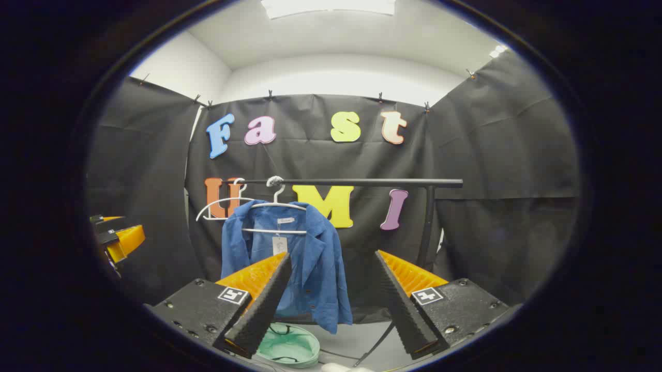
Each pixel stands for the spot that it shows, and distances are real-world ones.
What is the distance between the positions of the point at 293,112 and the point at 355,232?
0.975 m

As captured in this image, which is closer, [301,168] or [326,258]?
[326,258]

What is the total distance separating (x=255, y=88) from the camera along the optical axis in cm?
107.2

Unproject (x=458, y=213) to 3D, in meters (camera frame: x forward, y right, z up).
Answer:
(0.731, 0.713, -0.151)

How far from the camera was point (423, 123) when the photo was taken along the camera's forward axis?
1.012 metres

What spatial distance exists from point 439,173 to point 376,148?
46.5cm

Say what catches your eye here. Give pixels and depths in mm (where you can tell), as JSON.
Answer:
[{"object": "hamper", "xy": [290, 345]}, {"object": "shirt", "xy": [317, 262], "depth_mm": 466}]

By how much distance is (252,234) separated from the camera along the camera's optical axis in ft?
1.633

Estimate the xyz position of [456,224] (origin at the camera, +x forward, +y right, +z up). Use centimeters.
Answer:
(74.5, 71.8, -22.6)

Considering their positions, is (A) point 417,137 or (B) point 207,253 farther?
(A) point 417,137

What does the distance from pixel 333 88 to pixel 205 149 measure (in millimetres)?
1103

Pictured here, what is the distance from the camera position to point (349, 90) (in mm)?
1089

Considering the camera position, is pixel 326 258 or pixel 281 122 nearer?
pixel 326 258

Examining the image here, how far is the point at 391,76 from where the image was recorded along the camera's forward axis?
1.120 metres

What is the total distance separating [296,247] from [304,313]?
1.221 ft

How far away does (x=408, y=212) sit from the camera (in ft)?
3.196

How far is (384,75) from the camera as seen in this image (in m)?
1.123

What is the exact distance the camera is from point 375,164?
1.005m
